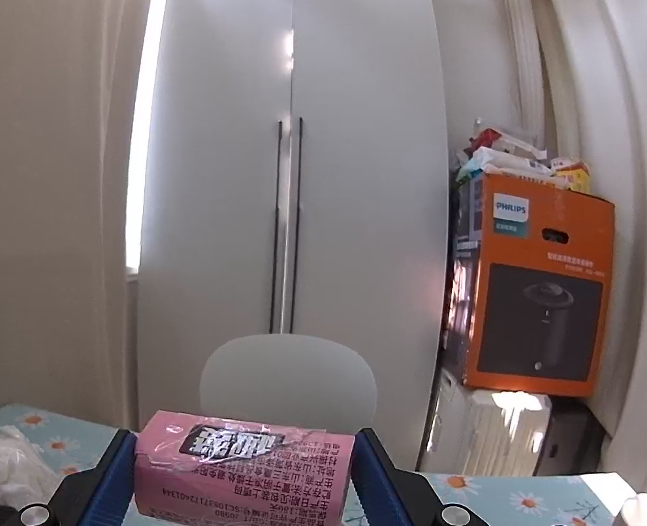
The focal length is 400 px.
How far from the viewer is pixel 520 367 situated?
0.940 metres

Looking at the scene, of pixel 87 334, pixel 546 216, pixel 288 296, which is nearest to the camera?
pixel 87 334

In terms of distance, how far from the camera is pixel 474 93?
1.312 meters

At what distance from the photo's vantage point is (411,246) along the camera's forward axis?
4.004 ft

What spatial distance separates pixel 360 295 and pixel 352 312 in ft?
0.193

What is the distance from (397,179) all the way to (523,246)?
446 millimetres

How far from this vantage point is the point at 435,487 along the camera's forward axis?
0.428 m

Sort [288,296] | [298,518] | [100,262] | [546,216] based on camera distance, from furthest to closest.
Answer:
1. [288,296]
2. [546,216]
3. [100,262]
4. [298,518]

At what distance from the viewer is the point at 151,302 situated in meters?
1.254

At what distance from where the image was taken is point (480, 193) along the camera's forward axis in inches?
38.22

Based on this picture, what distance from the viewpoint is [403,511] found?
75 mm

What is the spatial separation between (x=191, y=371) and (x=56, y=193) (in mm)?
789

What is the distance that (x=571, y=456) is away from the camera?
0.985 m

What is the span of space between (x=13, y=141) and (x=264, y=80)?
875 mm

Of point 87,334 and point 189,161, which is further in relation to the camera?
point 189,161

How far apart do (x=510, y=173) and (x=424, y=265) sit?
40.5cm

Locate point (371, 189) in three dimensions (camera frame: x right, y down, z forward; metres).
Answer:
(0.152, -0.227, 1.219)

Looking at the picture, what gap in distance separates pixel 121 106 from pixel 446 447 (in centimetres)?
135.8

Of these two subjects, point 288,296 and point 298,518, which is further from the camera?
point 288,296

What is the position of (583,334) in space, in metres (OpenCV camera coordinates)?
(0.725, 0.151, 0.926)

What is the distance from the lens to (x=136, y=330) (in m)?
1.257

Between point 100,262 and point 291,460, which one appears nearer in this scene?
point 291,460

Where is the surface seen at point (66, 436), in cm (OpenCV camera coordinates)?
(-34.9, 23.1, 43.2)
